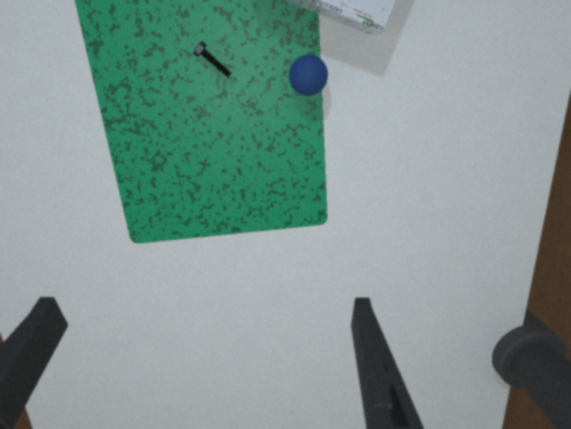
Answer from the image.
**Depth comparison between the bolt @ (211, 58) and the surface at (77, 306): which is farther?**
surface at (77, 306)

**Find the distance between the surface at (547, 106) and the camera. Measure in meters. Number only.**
0.420

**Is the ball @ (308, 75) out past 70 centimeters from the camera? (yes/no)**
No.

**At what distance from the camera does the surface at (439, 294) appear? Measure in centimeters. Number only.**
49.0

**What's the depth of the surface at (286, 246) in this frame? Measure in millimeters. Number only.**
452

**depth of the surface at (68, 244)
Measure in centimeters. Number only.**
43.1

